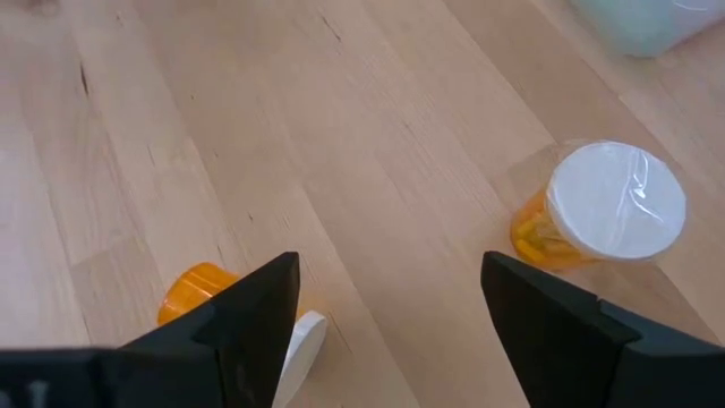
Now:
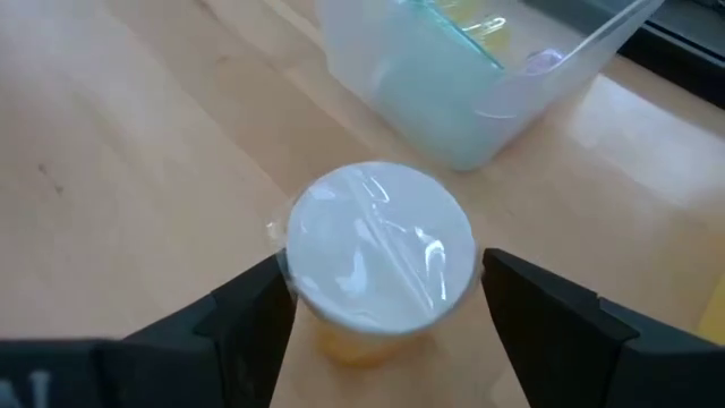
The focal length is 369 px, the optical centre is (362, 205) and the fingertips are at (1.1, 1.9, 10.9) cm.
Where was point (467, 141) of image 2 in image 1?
[654, 30]
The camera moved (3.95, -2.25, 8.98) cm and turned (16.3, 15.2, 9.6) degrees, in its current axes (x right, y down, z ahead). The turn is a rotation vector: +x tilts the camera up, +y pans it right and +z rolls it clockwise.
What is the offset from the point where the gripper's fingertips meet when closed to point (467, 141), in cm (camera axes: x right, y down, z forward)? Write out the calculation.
Match in image 1: (654, 30)
Lens distortion: small, but the parallax is too slight for a reliable depth
Depth by eye: about 16.6 cm
Right of the camera = (x - centre x) * depth / focal length = (467 - 362) * 16.6 / 369 = 4.7 cm
Down from the camera = (y - centre y) * depth / focal length = (141 - 205) * 16.6 / 369 = -2.9 cm
Offset = (right, down, depth) - fingertips = (4.7, -2.9, 16.6) - (1.1, 1.9, 10.9) = (3.6, -4.8, 5.7) cm
Between the fingers? no
